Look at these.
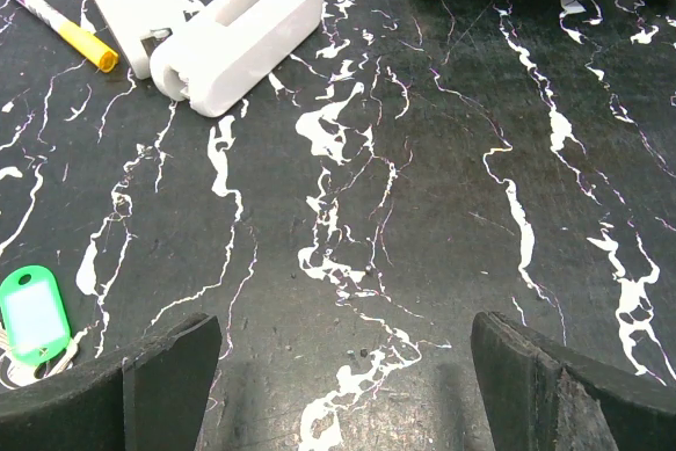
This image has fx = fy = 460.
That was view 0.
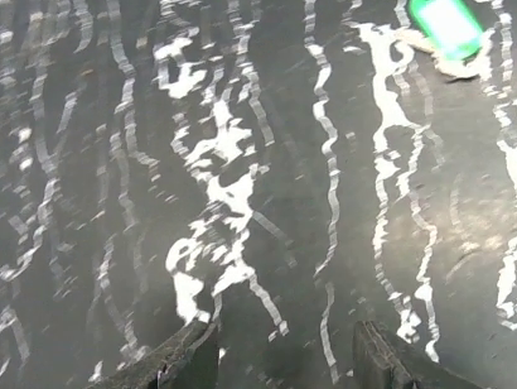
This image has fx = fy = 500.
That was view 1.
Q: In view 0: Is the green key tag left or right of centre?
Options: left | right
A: left
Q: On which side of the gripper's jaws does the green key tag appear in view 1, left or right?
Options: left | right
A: right
